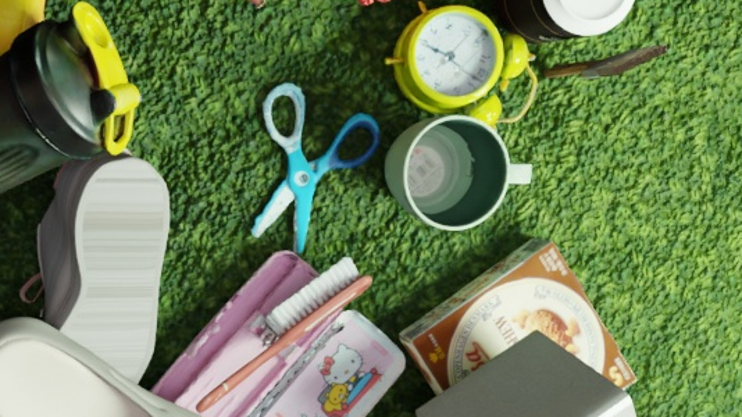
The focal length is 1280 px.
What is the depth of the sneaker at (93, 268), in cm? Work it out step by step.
Opposite edges: (127, 155), (102, 361)
Actual size parallel to the image plane ~ 16.0 cm
Apparent size = sqrt((127 - 102)**2 + (361 - 155)**2) = 208 px
Distance = focal length * actual size / apparent size = 1280 * 16.0 / 208 = 98.5 cm
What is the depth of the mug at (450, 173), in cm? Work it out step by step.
Opposite edges: (410, 126), (493, 214)
Actual size parallel to the image plane ~ 9.4 cm
Apparent size = sqrt((493 - 410)**2 + (214 - 126)**2) = 121 px
Distance = focal length * actual size / apparent size = 1280 * 9.4 / 121 = 99.4 cm
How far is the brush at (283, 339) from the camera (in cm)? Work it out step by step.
Opposite edges: (195, 408), (370, 276)
Actual size parallel to the image plane ~ 17.2 cm
Apparent size = sqrt((370 - 195)**2 + (408 - 276)**2) = 219 px
Distance = focal length * actual size / apparent size = 1280 * 17.2 / 219 = 100.5 cm
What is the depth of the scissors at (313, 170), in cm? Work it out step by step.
Opposite edges: (356, 113), (299, 252)
Actual size parallel to the image plane ~ 12.1 cm
Apparent size = sqrt((356 - 299)**2 + (252 - 113)**2) = 150 px
Distance = focal length * actual size / apparent size = 1280 * 12.1 / 150 = 103.3 cm
